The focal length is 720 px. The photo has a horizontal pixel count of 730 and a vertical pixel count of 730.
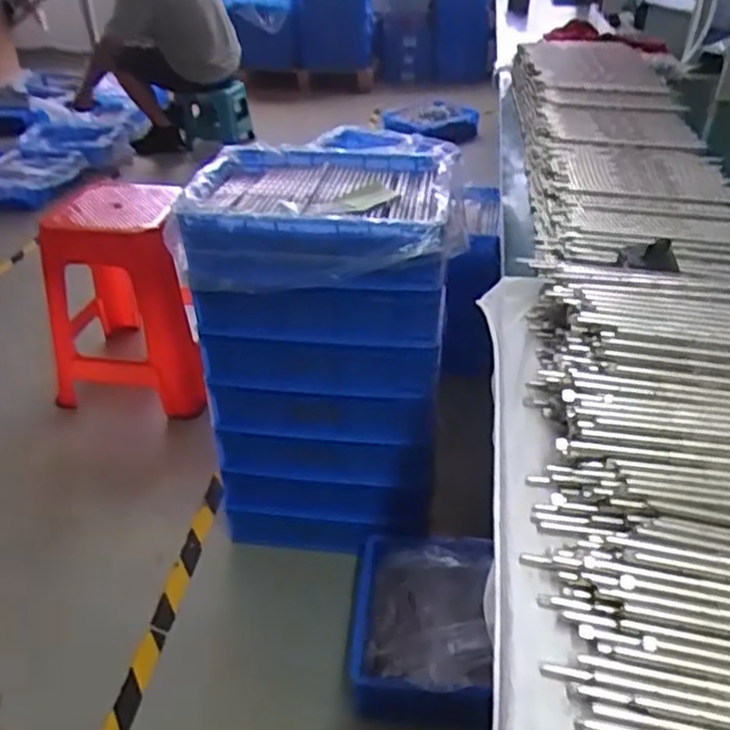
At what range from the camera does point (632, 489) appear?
52.4 centimetres

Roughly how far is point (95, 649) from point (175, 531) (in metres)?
0.328

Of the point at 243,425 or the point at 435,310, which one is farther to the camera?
the point at 243,425

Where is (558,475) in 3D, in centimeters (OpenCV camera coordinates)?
(15.2, 8.6, 56.6)

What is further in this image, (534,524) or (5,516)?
(5,516)

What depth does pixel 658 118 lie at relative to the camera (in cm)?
110.1

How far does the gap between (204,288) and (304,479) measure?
0.416 m

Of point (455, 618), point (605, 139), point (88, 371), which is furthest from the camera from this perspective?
point (88, 371)

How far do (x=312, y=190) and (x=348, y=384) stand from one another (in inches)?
13.00

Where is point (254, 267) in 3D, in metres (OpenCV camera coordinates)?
(-0.172, -0.151, 1.125)

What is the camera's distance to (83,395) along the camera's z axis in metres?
1.802

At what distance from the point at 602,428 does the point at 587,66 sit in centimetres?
99.0

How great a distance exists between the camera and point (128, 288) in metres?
1.902

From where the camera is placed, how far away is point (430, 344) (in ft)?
3.785

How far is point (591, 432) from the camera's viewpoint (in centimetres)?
55.5

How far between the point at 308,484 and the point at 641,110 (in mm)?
846

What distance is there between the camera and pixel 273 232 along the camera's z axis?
43.28 inches

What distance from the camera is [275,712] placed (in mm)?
1312

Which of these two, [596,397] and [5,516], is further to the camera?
[5,516]

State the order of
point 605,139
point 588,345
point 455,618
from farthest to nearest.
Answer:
point 455,618 → point 605,139 → point 588,345

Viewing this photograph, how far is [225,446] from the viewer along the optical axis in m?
1.341

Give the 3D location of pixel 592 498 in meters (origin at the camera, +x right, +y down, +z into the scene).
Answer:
(0.170, 0.100, 0.539)

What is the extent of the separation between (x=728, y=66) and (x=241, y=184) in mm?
1009
